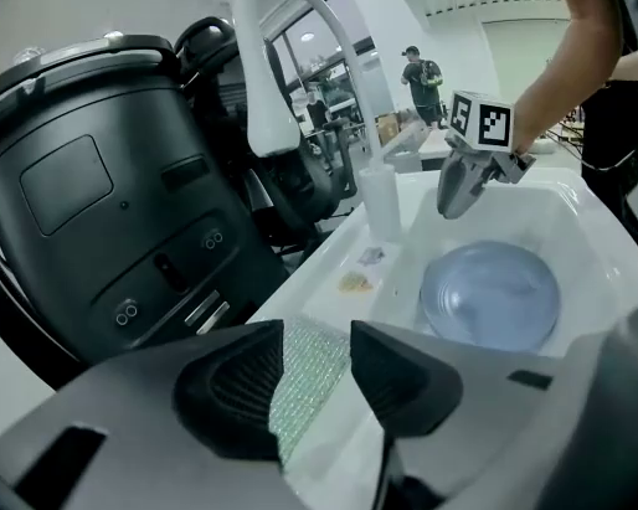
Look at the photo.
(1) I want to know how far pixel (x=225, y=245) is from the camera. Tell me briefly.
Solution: 423 millimeters from the camera.
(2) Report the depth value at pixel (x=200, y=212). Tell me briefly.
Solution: 365 millimeters, roughly.
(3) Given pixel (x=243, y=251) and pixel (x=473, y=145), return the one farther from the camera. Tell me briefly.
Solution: Pixel (x=243, y=251).
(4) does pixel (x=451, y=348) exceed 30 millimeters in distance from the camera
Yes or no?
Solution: Yes.
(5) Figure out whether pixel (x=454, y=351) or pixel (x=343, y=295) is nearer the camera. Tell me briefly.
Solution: Pretty sure it's pixel (x=454, y=351).
